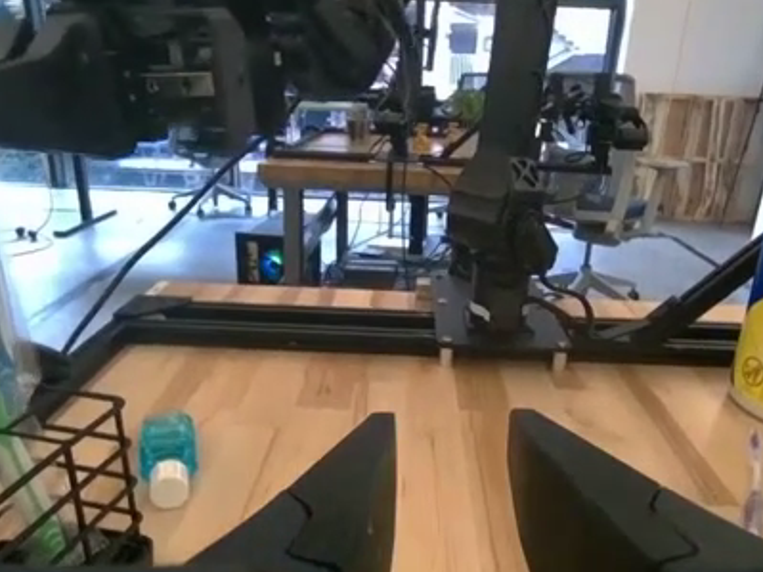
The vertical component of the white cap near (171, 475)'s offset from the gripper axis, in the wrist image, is one hundred sixty-one millimetres down.
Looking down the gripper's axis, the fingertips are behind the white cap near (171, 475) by two hundred twenty-three millimetres.
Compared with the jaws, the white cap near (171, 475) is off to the left.
